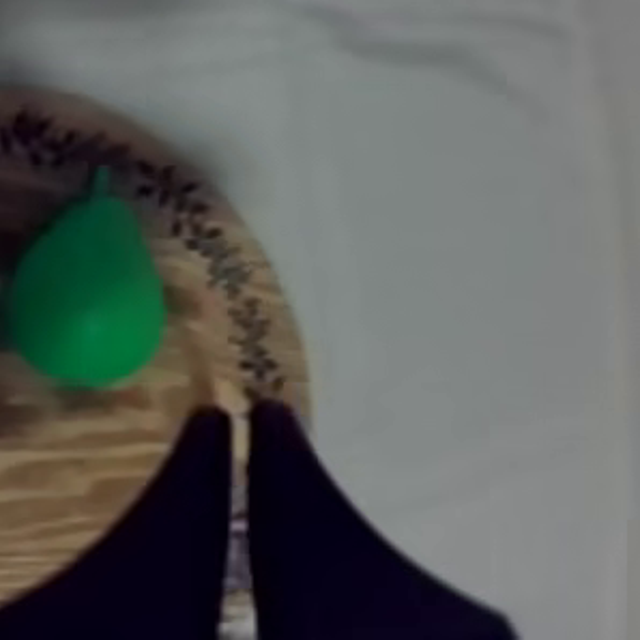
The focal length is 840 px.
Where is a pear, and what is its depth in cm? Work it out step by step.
Pixel: (86, 312)
Endpoints: (32, 365), (145, 241)
Size in pixels = √((145 − 32)² + (365 − 241)²) = 168 px
Physical size ≈ 6.7 cm
Distance from the camera = focal length × physical size / size in pixels = 840 × 6.7 / 168 = 33.5 cm
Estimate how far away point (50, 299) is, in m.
0.310
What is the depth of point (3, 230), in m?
0.349
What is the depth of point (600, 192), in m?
0.482
